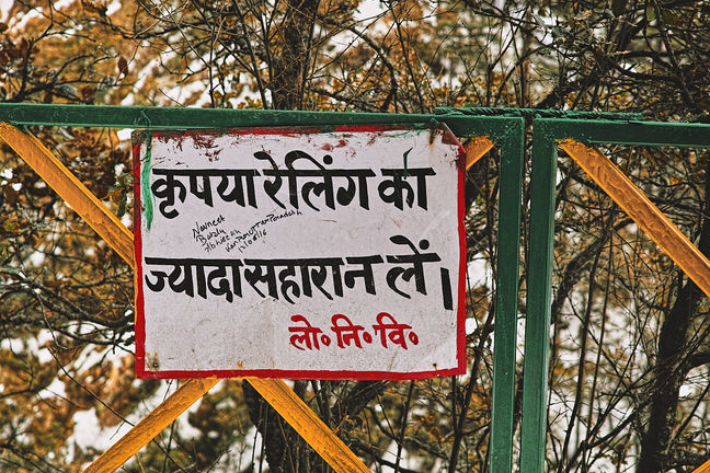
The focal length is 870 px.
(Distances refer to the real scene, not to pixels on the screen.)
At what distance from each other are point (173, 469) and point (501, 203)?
636cm

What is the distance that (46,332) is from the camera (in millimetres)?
6410

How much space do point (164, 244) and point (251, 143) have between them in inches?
14.2

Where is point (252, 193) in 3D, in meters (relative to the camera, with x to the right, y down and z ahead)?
(-0.27, -0.11, 2.30)

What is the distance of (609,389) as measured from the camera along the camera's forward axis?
18.8 feet

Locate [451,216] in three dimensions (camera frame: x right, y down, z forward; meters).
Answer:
(0.25, -0.05, 2.27)

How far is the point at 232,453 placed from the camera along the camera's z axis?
261 inches

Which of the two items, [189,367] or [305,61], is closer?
[189,367]

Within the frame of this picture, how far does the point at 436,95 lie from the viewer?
4.14 metres

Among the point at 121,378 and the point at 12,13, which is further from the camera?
the point at 121,378

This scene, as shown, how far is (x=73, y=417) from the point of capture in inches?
301

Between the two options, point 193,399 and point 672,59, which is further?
point 672,59

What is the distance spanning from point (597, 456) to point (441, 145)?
9.56 ft

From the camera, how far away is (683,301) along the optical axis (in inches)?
177

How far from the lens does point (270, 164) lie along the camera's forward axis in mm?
2281

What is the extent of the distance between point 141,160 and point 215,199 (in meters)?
0.23

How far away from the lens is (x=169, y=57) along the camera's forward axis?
6.22 metres

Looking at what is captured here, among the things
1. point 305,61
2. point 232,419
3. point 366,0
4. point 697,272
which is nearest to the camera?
point 697,272

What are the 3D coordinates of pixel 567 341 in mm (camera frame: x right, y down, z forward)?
(1512, 746, 6254)

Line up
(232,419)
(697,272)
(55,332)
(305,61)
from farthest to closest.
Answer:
(232,419) → (55,332) → (305,61) → (697,272)

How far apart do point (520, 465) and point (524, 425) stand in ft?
0.38

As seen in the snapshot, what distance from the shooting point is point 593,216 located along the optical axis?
4896mm

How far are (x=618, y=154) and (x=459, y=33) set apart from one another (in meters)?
1.48
